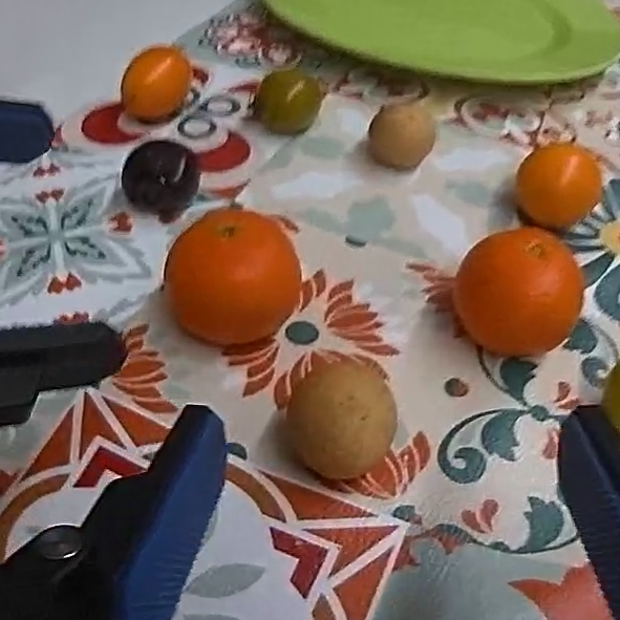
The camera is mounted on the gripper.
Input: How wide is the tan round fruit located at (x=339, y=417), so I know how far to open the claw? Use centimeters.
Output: 2.8cm
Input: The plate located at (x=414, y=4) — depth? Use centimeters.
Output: 38.7cm
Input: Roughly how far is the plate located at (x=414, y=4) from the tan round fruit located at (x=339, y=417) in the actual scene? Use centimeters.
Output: 30.5cm
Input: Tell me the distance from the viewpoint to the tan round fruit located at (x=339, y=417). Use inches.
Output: 5.9in
